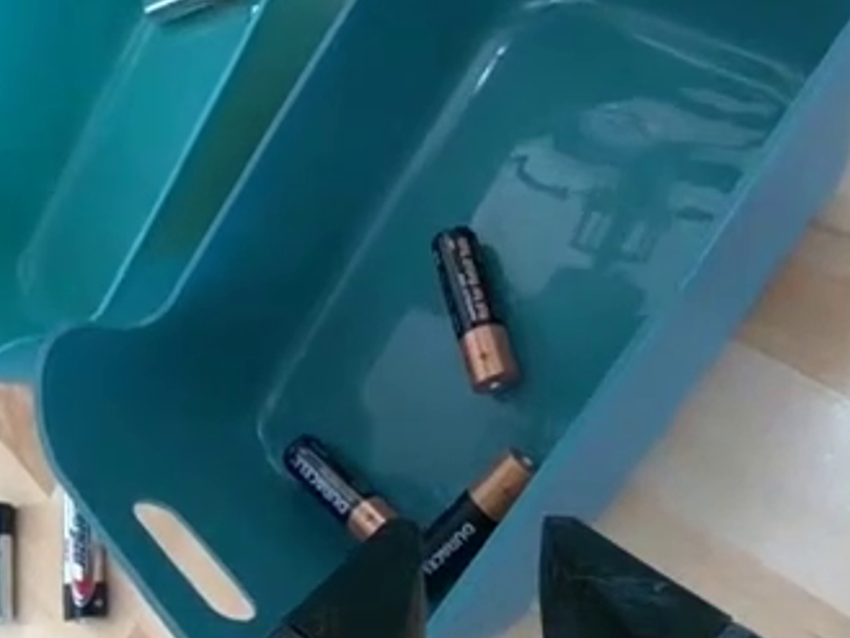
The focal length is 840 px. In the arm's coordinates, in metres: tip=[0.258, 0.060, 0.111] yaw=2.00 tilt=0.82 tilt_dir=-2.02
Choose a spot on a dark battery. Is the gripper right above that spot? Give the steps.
Dark battery: at (456, 535)
Where the gripper would land: (708, 586)
Error right in the picture ≈ -0.060 m
Error up in the picture ≈ 0.014 m
Picture right, in the arm's axes = (cos(yaw), sin(yaw)) = (cos(2.00), sin(2.00)) = (-0.416, 0.909)
Picture up, in the arm's axes = (-sin(yaw), cos(yaw)) = (-0.909, -0.416)
Move = error right * picture right + error up * picture up = -0.060 * (-0.416, 0.909) + 0.014 * (-0.909, -0.416) = (0.012, -0.060) m
New position = tip + move = (0.258, 0.060) + (0.012, -0.060) = (0.270, 0.000) m
Length of the move = sqrt(0.012^2 + (-0.060)^2) = 0.061 m
Lined up (within 0.02 m)? 0.061 >= 0.02, so no
